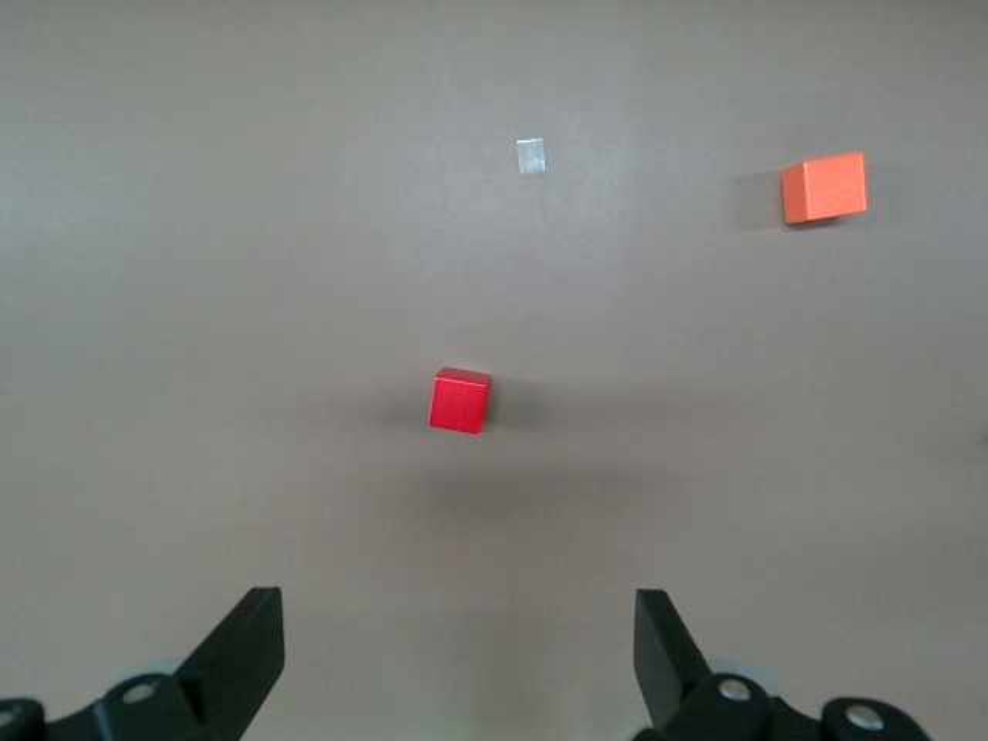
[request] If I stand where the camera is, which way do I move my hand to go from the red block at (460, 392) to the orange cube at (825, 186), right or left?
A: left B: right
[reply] B
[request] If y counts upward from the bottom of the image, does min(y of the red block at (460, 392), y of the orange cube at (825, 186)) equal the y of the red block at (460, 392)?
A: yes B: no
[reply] A
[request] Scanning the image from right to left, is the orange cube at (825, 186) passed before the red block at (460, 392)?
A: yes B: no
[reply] A
